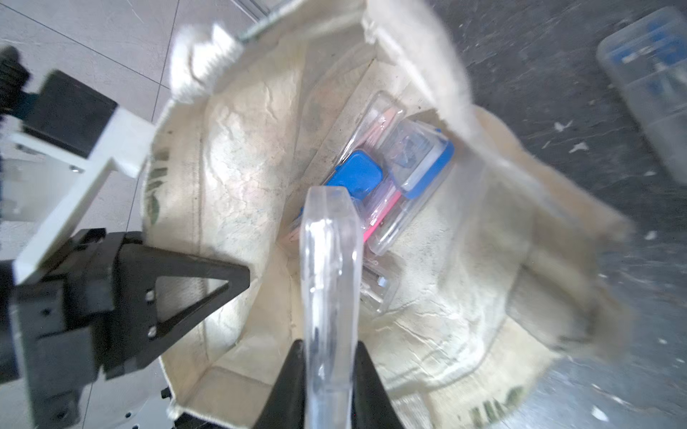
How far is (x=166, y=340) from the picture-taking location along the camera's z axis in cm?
13.3

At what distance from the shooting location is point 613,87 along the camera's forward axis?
210 millimetres

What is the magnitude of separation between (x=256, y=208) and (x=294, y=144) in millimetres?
48

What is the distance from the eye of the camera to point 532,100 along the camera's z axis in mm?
245

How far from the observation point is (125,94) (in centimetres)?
48.6

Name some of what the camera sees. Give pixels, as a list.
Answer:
- packed cases (412, 163)
- clear plastic case (329, 260)

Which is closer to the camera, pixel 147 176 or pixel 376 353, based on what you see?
pixel 147 176

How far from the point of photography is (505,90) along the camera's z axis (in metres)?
0.262

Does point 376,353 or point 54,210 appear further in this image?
point 376,353

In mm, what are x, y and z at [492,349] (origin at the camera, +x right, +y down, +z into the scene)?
(108, 86, 163)

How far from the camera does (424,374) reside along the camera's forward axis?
0.652ft

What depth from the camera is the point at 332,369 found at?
3.03 inches

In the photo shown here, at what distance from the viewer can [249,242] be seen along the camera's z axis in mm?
160

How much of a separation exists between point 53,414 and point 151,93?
0.592 meters

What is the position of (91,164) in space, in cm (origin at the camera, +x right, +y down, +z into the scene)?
(-11.5, -2.2, 11.4)

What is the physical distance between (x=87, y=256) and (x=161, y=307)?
4.3cm

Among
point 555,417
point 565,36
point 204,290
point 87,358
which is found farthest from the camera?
point 565,36

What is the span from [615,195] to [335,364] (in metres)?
0.270
